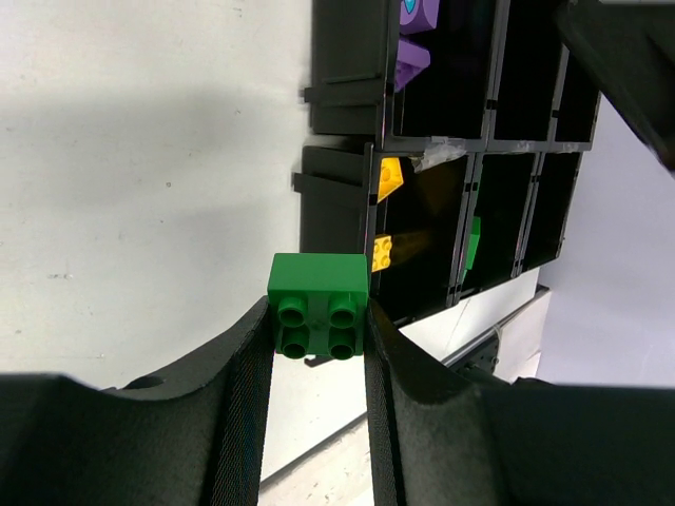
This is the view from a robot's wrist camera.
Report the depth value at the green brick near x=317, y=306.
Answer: about 128 mm
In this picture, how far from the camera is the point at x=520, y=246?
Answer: about 425 mm
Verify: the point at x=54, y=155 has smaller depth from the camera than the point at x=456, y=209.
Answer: yep
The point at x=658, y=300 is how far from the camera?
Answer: about 620 mm
